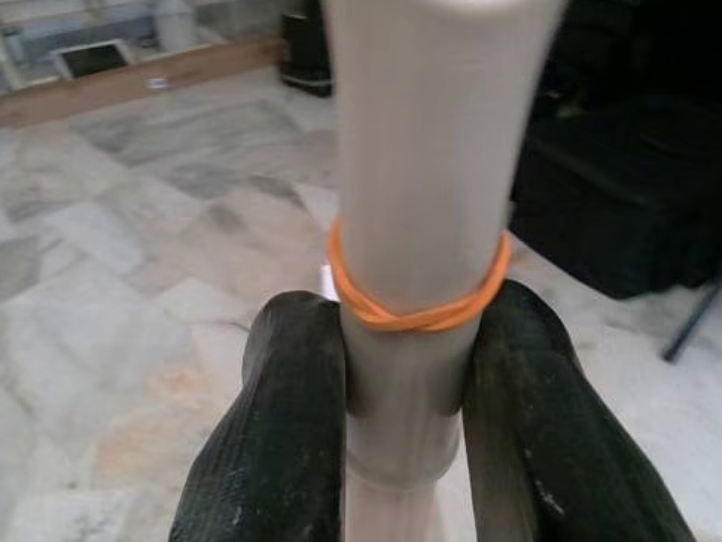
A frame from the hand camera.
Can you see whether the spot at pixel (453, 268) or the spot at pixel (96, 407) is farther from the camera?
The spot at pixel (96, 407).
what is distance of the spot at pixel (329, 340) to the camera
3.2 in.
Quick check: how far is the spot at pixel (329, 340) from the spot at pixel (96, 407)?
41.5 in.
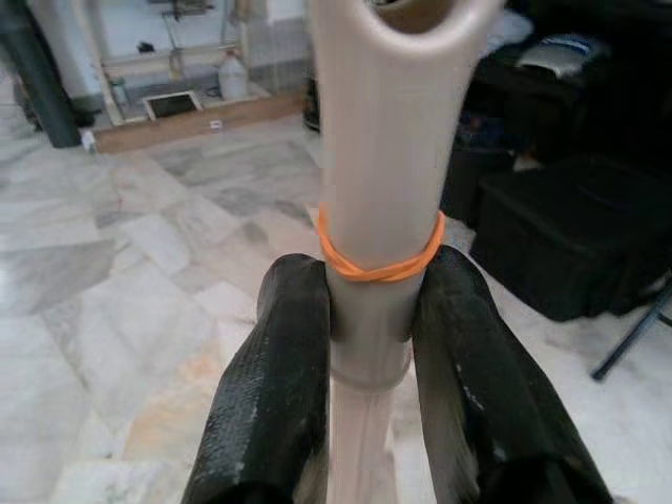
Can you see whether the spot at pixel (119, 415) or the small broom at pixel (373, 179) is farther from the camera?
The spot at pixel (119, 415).
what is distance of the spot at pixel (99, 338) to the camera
40.6 in.
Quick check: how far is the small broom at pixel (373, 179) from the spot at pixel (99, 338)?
45.4 in.
